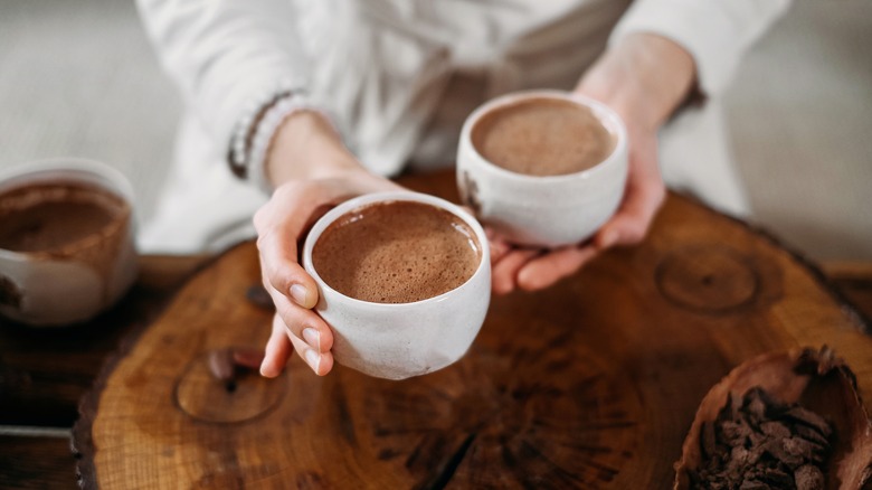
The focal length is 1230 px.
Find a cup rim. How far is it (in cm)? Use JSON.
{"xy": [391, 199], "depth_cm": 63.4}
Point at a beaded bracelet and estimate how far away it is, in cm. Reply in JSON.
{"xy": [269, 134], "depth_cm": 75.0}
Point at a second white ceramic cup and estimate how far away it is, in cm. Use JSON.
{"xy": [403, 321], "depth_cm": 56.5}
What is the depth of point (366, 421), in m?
0.657
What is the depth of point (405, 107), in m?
0.850
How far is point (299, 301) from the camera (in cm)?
57.8
